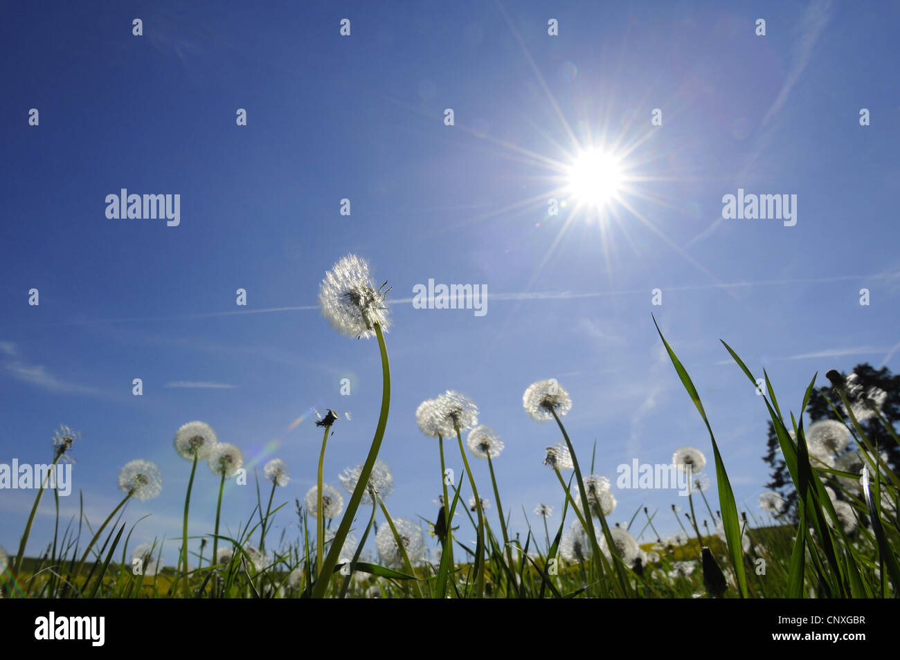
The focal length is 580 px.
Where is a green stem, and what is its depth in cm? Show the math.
Position in the image: (363, 477)
Edge pixels: (323, 596), (380, 326)
Apparent span = √((380 − 323)² + (596 − 326)²) = 276 px
True span ≈ 17.0 cm
Depth = focal length × true span ÷ apparent span = 580 × 17.0 ÷ 276 = 35.7 cm
